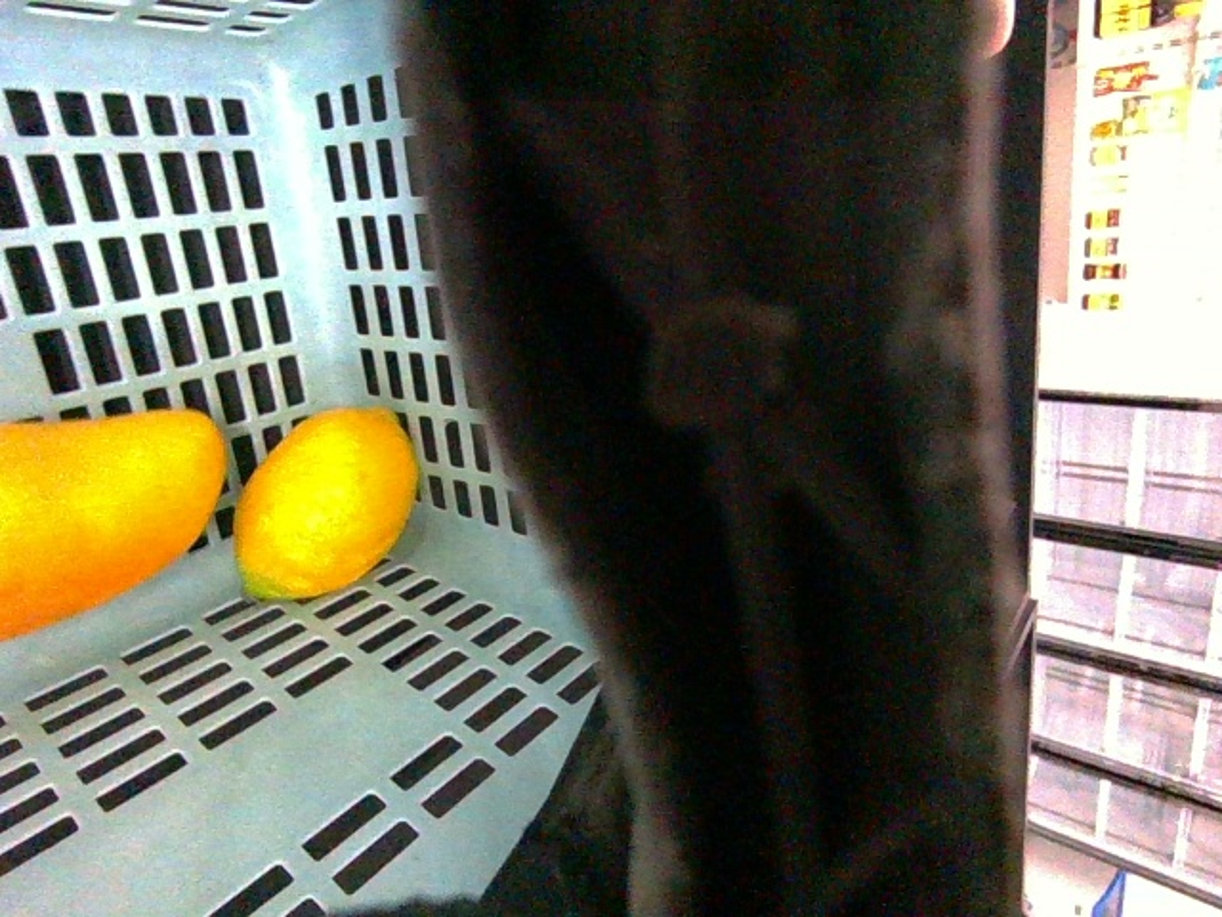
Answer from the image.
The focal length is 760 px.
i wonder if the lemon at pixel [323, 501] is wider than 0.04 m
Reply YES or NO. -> YES
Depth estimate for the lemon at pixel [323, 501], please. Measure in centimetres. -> 28 cm
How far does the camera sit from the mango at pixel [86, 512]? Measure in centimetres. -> 23 cm
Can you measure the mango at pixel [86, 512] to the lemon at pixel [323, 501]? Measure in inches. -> 3 in
